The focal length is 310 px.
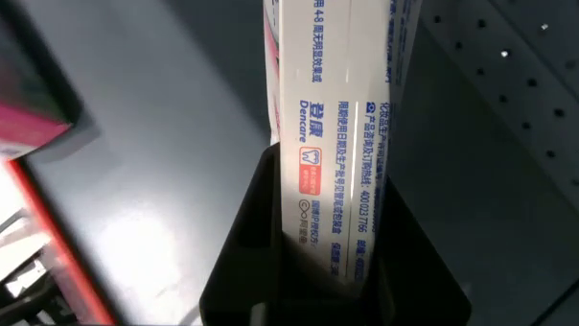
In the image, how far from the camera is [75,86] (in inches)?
8.94

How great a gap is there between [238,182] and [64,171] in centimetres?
11.9

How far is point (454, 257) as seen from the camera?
0.23 m

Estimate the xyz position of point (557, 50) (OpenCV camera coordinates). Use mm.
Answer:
(153, -65, 179)

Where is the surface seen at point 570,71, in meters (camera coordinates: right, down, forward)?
(0.162, -0.053, 0.180)

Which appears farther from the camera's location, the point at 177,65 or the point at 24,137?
the point at 177,65

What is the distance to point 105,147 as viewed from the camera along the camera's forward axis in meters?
0.22

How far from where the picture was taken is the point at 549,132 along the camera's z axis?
209 mm

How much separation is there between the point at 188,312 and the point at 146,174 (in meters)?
0.10

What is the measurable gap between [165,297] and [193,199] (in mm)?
66

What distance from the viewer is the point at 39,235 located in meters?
0.21

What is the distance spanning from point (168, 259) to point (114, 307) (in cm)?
4.4

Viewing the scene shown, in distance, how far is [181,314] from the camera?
8.08 inches

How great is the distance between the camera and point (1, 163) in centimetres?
21.2

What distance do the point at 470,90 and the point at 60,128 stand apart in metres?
0.29

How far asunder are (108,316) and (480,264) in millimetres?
257

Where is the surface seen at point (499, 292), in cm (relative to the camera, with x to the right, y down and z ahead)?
(15.0, 9.3, 22.3)

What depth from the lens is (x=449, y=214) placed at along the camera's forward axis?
231mm

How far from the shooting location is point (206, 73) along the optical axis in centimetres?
24.1

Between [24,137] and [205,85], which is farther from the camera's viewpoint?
[205,85]
